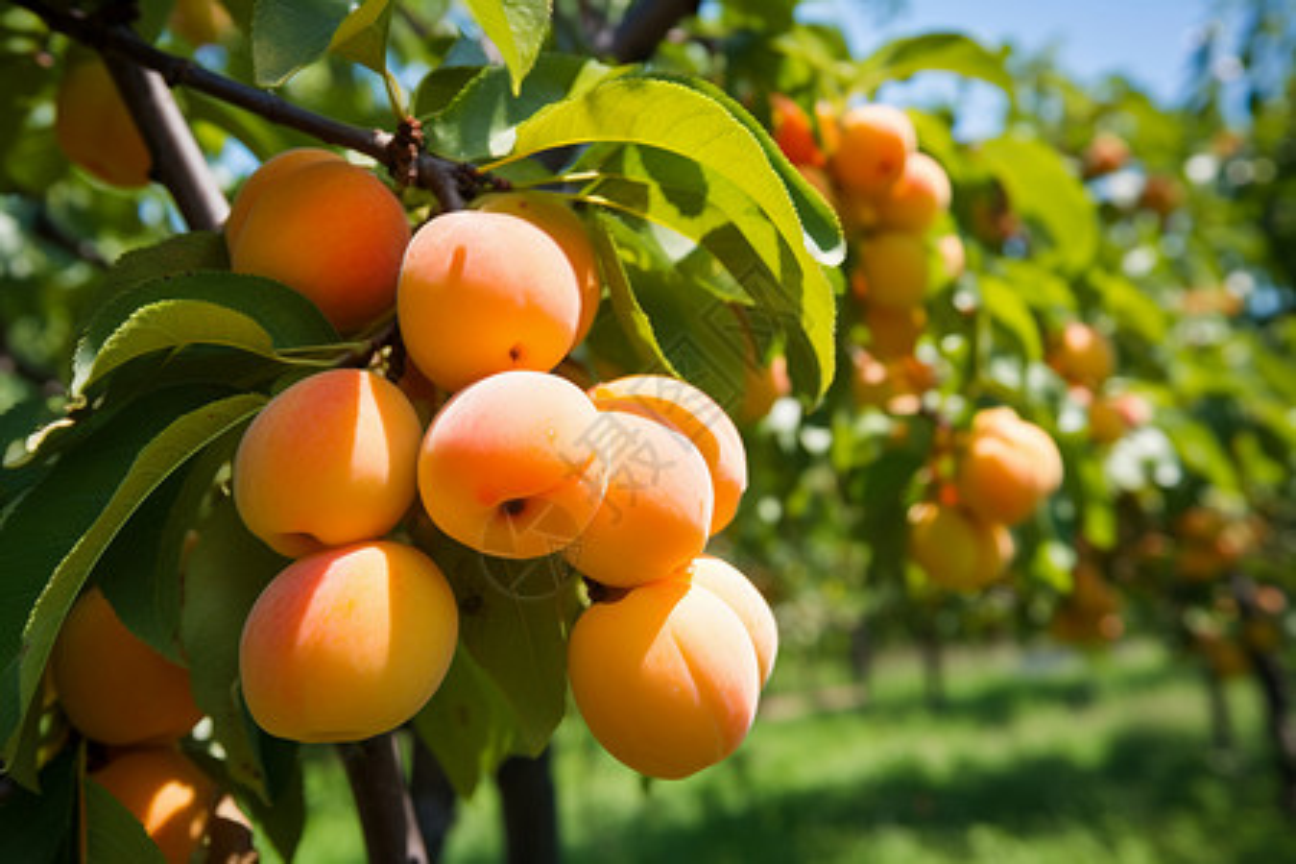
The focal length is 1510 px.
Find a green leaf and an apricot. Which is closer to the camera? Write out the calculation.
Green leaf: at (220, 632), depth ~ 36.2 cm
Apricot: at (347, 643), depth ~ 31.3 cm
Comparison: 31.3 < 36.2
Closer: apricot
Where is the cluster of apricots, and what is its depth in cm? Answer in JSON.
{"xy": [479, 479], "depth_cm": 31.2}
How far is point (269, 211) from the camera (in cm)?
36.8
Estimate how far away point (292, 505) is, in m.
0.320
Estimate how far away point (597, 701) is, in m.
0.331
